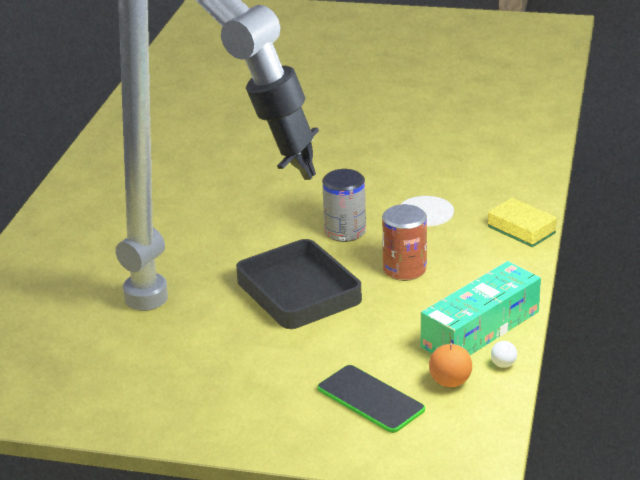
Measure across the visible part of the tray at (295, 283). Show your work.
Real span ≈ 15.9 cm
Edge pixels: (254, 299), (343, 266)
Span in pixels = sqrt((343 - 254)^2 + (299 - 266)^2) = 95 px
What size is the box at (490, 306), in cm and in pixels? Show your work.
Real span ≈ 22.2 cm
Edge pixels: (421, 347), (540, 277)
Span in pixels = sqrt((540 - 421)^2 + (347 - 277)^2) = 138 px
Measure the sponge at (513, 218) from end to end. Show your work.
Real span ≈ 11.3 cm
Edge pixels: (492, 209), (551, 235)
Span in pixels = sqrt((551 - 492)^2 + (235 - 209)^2) = 64 px
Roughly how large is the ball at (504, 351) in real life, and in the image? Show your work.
Real span ≈ 3.9 cm
Edge pixels: (504, 341), (504, 367)
Span in pixels = 367 - 341 = 26 px
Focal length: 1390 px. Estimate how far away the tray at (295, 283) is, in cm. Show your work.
Distance from the camera = focal length * real span / span in pixels = 1390 * 15.9 / 95 = 232.6 cm
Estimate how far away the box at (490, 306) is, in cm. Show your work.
Distance from the camera = focal length * real span / span in pixels = 1390 * 22.2 / 138 = 223.6 cm
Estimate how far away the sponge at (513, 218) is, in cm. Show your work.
Distance from the camera = focal length * real span / span in pixels = 1390 * 11.3 / 64 = 245.4 cm
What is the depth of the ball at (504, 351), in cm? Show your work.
Distance from the camera = focal length * real span / span in pixels = 1390 * 3.9 / 26 = 208.5 cm
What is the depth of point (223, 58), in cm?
310.6
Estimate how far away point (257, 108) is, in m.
1.887
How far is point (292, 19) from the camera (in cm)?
327.9
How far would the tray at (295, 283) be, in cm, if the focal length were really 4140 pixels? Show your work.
Distance from the camera = focal length * real span / span in pixels = 4140 * 15.9 / 95 = 692.9 cm
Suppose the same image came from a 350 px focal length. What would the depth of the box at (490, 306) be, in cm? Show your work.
Distance from the camera = focal length * real span / span in pixels = 350 * 22.2 / 138 = 56.3 cm
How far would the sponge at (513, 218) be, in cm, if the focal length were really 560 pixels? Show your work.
Distance from the camera = focal length * real span / span in pixels = 560 * 11.3 / 64 = 98.9 cm
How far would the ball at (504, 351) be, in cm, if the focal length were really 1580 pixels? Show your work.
Distance from the camera = focal length * real span / span in pixels = 1580 * 3.9 / 26 = 237.0 cm
